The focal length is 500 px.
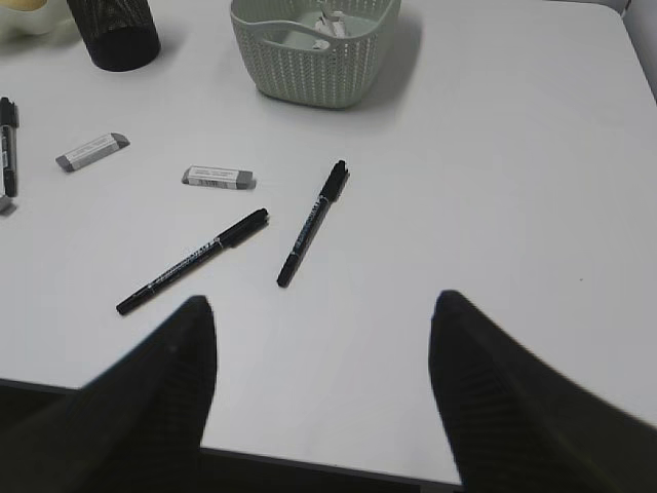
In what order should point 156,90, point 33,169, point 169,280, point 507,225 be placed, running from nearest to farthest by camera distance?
1. point 169,280
2. point 507,225
3. point 33,169
4. point 156,90

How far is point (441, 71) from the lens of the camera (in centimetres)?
55.4

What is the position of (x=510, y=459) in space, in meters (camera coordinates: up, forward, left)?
(-0.035, 0.077, -0.027)

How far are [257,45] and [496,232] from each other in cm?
27.4

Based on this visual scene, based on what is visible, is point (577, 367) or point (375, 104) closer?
point (577, 367)

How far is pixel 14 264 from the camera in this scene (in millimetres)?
406

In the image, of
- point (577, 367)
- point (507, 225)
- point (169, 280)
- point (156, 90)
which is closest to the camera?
point (577, 367)

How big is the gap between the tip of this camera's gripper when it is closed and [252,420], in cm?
23.8

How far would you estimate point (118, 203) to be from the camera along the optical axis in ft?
1.455

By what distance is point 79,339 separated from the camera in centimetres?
36.7

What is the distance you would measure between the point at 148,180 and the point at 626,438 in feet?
1.476

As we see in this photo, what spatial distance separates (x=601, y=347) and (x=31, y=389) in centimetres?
39.8

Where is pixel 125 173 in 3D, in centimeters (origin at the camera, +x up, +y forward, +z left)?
(5.0, 46.6, 18.8)

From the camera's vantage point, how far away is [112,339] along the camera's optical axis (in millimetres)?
366

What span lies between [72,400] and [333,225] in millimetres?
353

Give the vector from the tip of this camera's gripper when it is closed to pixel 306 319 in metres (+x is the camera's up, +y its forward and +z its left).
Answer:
(-0.043, 0.252, 0.017)

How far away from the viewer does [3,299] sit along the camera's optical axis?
1.270ft

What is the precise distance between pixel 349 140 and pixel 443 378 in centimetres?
39.7

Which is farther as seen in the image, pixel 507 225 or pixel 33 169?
pixel 33 169

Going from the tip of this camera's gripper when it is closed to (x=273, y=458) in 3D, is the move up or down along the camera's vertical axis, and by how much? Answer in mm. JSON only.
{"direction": "down", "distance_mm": 119}

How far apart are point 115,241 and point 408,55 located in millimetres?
369

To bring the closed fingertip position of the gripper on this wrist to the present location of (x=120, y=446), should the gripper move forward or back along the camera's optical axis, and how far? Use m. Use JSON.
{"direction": "back", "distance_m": 0.054}

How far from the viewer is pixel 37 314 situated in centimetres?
37.9

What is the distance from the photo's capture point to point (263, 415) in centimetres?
33.2

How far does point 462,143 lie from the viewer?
48.5 centimetres

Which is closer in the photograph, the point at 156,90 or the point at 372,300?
the point at 372,300

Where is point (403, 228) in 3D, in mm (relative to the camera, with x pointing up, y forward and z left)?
(-1, 424, -62)
